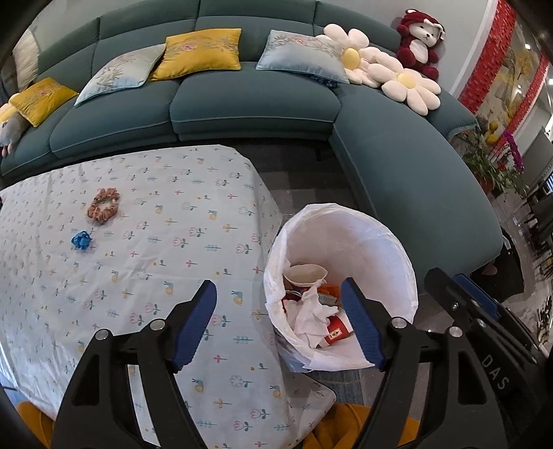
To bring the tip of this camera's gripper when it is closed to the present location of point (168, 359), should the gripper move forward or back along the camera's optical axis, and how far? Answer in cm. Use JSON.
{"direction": "back", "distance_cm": 7.0}

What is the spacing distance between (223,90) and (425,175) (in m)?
0.802

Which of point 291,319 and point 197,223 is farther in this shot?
point 291,319

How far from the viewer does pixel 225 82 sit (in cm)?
70.6

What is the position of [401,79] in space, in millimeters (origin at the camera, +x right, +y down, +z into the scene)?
(773, -901, 925)

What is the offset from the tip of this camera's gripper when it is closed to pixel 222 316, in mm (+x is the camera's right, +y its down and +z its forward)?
(-71, 85, 122)

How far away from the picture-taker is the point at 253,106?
726 millimetres

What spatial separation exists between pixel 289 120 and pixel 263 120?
0.108m

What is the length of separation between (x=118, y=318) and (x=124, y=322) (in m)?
0.012

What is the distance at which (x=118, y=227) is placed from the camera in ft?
0.953

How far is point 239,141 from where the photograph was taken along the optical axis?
1105 mm

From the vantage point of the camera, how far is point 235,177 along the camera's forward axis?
38.4 centimetres

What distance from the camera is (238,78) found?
72.5 centimetres

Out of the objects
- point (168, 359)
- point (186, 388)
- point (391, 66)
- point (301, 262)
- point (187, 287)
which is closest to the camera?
point (168, 359)

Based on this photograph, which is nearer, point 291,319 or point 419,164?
point 291,319

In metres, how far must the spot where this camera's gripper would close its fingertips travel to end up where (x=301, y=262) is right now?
0.311

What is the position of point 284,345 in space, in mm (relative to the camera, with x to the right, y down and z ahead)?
(11, 170, 266)

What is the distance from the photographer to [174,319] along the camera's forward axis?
8.0 cm

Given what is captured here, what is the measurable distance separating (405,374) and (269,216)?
45.0cm

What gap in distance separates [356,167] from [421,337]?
27.49 inches

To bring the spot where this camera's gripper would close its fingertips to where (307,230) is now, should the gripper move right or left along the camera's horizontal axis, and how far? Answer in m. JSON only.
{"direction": "right", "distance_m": 0.050}

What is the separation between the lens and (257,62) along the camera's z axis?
873mm

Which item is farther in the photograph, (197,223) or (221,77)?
(221,77)

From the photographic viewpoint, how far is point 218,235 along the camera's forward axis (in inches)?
12.40

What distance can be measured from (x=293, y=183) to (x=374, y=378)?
934 millimetres

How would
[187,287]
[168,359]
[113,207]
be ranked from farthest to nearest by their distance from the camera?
1. [113,207]
2. [187,287]
3. [168,359]

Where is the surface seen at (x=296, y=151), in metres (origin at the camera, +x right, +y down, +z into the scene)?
(0.107, -0.406, 1.138)
